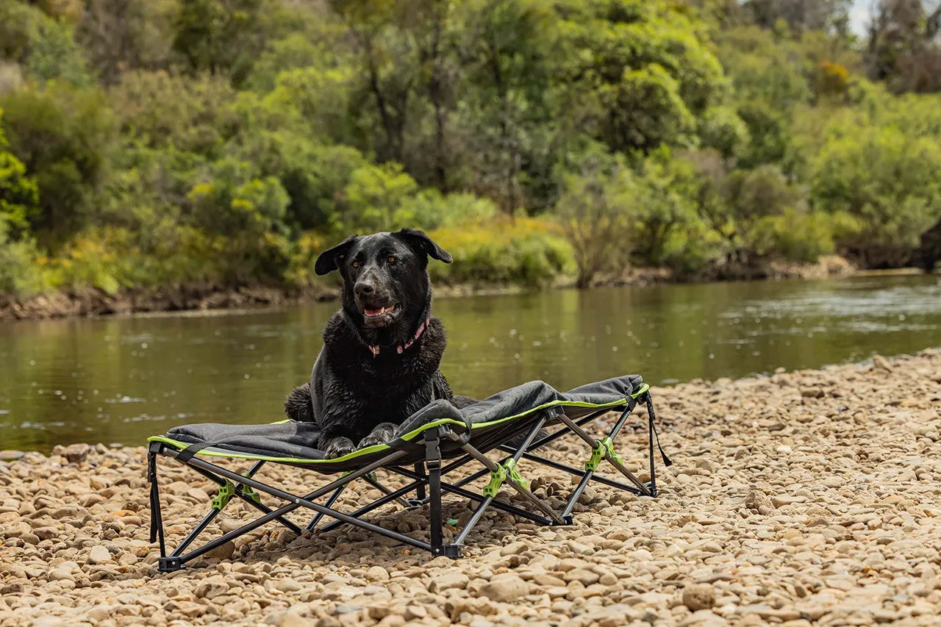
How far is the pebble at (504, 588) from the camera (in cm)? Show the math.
Edges: (479, 591), (529, 591)
Actual size ≈ 17.1 cm
Apparent size = 529 - 479 = 50 px
Focal length ≈ 980 px
Depth = focal length · actual size / apparent size = 980 · 17.1 / 50 = 335.2 cm
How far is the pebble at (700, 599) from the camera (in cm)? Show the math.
Edges: (681, 598), (715, 598)
Actual size ≈ 10.8 cm
Apparent size = 715 - 681 = 34 px
Depth = focal length · actual size / apparent size = 980 · 10.8 / 34 = 311.3 cm
